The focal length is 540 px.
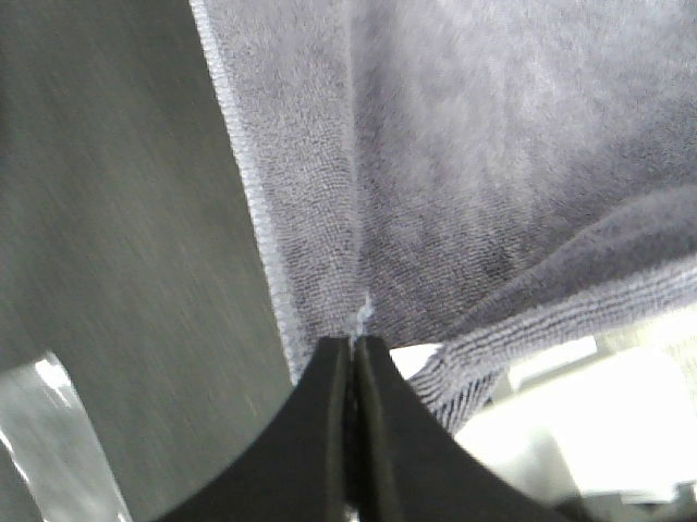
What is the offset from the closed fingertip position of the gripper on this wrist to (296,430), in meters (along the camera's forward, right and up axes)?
(-0.040, -0.007, 0.003)

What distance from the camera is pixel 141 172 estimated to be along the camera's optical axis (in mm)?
286

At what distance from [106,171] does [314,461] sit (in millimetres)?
253

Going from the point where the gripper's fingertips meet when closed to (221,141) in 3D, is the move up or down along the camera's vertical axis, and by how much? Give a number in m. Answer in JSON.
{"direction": "up", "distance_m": 0.083}

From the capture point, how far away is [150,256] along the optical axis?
0.962 ft

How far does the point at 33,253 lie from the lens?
287 millimetres

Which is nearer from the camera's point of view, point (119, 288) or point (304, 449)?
point (304, 449)

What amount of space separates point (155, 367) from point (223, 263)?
7.0 cm

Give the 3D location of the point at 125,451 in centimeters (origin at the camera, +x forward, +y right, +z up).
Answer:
(30.9, -12.6, -12.3)

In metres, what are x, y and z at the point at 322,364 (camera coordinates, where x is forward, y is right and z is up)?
(0.102, -0.004, -0.024)

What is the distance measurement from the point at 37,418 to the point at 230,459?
109mm

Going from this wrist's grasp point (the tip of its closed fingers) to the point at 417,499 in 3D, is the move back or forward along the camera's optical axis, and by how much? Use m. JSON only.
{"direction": "back", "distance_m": 0.058}

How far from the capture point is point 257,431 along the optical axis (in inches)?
12.44

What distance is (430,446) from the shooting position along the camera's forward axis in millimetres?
76

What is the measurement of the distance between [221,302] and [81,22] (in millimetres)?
161

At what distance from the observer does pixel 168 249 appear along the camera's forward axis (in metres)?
0.294

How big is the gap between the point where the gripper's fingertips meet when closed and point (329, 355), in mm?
17

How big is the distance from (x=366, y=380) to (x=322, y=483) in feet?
0.101

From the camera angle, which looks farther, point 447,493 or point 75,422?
point 75,422

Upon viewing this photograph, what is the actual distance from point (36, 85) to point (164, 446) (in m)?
0.207

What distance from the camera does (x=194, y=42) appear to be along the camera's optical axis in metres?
0.279

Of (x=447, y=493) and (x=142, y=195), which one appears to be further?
(x=142, y=195)

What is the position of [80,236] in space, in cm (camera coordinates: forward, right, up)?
(28.8, -14.2, 0.0)

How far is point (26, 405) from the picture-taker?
0.299 m

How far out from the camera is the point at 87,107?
0.279 meters
